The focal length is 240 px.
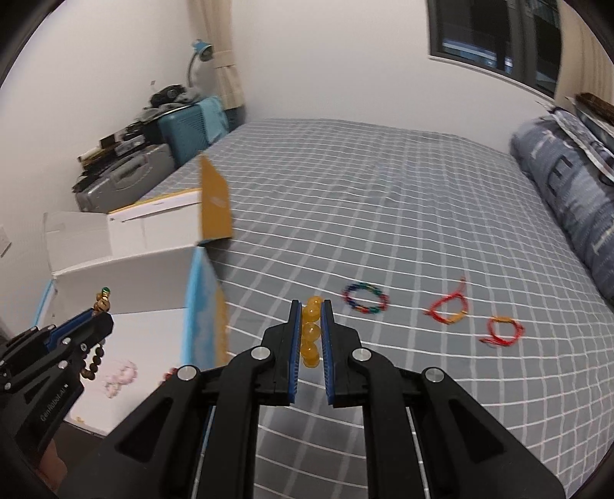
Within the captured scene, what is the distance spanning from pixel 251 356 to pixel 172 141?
3.568 feet

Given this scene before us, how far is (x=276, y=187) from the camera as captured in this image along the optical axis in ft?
2.151

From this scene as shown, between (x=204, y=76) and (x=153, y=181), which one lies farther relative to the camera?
(x=204, y=76)

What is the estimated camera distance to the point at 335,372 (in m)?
0.068

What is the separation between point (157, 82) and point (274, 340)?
1.379m

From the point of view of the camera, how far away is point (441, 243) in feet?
1.462

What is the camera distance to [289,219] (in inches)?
20.60

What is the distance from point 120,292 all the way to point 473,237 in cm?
71.1

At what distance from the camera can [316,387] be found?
246 millimetres

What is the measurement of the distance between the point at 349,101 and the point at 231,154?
599 millimetres

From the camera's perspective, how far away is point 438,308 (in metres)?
0.320

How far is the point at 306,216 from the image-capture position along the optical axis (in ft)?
1.742

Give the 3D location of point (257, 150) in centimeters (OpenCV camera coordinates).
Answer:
(-22.8, -40.6, 88.5)

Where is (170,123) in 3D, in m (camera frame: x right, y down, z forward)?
(-0.618, -0.546, 0.772)

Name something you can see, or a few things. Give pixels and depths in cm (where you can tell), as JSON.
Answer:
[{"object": "rolled blue quilt", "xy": [568, 200]}, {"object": "checked bed sheet", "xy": [384, 192], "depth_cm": 61.2}, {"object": "multicoloured bead bracelet", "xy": [365, 299]}, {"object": "yellow bead bracelet", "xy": [311, 332]}, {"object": "pink bracelet", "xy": [121, 378]}, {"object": "box", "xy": [127, 269], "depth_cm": 25.7}]

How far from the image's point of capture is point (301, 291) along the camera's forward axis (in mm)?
361

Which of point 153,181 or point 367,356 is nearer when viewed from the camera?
point 367,356

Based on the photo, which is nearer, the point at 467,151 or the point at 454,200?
the point at 454,200
